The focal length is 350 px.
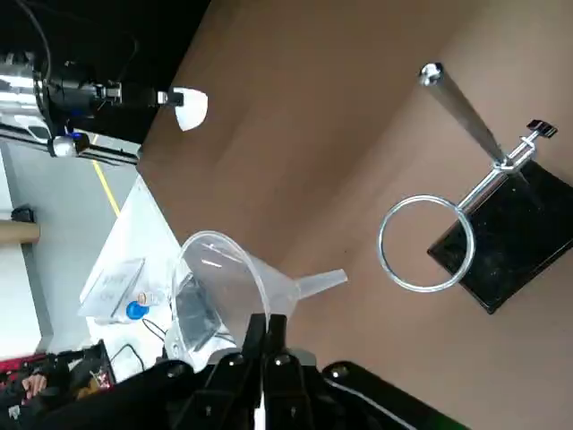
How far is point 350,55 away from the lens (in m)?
0.736

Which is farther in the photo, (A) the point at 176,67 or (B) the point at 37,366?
(B) the point at 37,366

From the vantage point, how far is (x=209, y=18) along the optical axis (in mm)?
1073

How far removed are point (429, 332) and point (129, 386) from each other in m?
0.592

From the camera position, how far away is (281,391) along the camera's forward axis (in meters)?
0.090

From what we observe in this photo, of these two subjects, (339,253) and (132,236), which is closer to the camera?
(339,253)

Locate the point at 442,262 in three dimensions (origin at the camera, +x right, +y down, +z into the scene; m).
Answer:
(0.260, 0.072, 0.581)

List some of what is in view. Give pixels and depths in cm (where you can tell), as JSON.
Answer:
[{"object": "stand", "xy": [519, 238], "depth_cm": 51.0}, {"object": "ring", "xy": [381, 242]}, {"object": "glass funnel", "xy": [223, 288]}]

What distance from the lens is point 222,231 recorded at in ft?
3.114

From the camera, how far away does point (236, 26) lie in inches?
38.70

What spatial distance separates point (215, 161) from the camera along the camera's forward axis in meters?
0.995

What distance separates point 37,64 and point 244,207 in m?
0.518

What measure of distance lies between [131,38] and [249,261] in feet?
3.593

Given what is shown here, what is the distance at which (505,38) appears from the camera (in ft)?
1.817

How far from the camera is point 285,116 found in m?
0.838

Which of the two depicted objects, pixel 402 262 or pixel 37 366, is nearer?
pixel 402 262

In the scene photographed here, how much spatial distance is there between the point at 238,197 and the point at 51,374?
1.258 meters

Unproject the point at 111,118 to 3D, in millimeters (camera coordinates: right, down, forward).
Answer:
(-596, -342, 1164)
